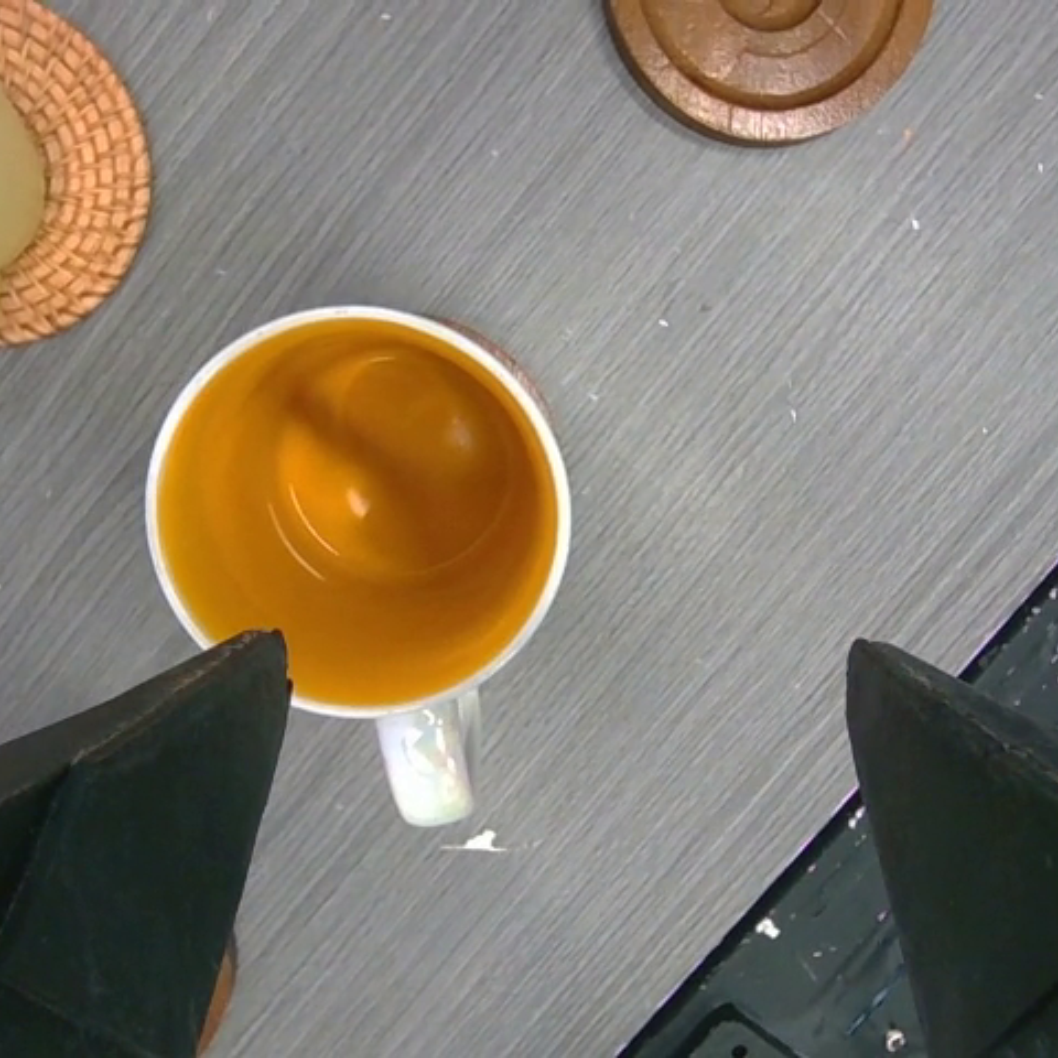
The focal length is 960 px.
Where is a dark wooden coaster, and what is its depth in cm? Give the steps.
Position in the image: (763, 71)
Opposite edges: (633, 71), (902, 71)
Size in the image = 902 - 633 = 269 px
Physical size ~ 9.0 cm
Depth = focal length * physical size / size in the image = 960 * 9.0 / 269 = 32.1 cm
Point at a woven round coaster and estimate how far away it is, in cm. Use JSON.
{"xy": [69, 98], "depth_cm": 28.9}
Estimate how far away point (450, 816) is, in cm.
23.2
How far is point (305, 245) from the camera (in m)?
0.309
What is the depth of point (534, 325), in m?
0.322
